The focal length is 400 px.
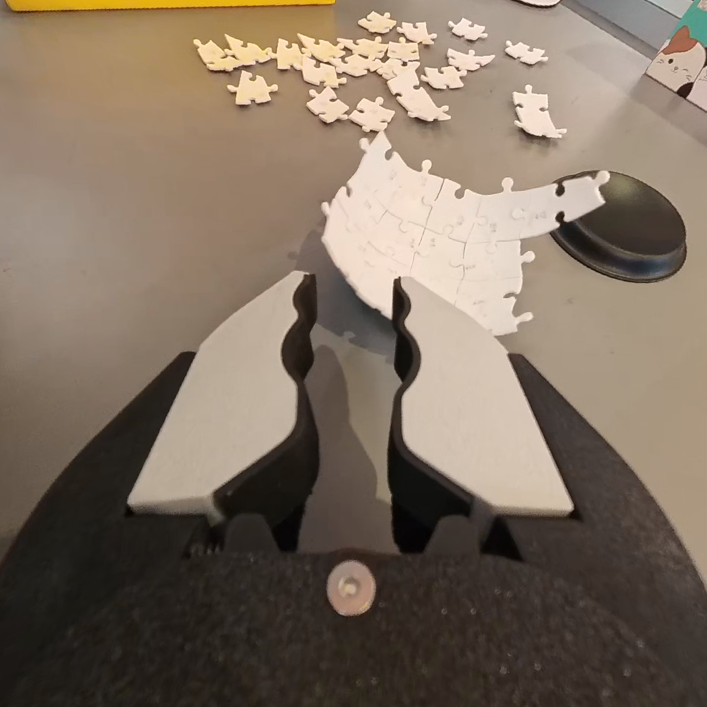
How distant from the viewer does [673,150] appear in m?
0.29

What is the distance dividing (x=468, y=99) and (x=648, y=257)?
18.0cm

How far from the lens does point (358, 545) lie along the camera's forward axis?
0.16 metres

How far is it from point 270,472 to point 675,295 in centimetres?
25.9

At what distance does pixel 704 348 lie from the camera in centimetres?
21.1

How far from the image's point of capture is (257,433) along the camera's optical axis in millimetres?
75

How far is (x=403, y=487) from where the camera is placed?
7.6cm

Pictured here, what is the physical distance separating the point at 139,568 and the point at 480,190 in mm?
261

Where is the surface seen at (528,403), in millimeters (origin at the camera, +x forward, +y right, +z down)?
(82, 35, 9)

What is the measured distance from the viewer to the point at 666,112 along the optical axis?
1.020 ft

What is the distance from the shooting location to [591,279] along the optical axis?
0.738 ft

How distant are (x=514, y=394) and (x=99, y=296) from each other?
19.3 centimetres

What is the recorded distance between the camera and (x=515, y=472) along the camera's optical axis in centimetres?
7.0

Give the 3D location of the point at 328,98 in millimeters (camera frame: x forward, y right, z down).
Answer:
(274, -18, -188)

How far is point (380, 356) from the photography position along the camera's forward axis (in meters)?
0.19

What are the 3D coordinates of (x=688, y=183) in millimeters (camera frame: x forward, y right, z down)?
(272, 241, -123)

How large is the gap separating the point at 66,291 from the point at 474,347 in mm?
195

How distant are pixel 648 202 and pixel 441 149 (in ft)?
0.44
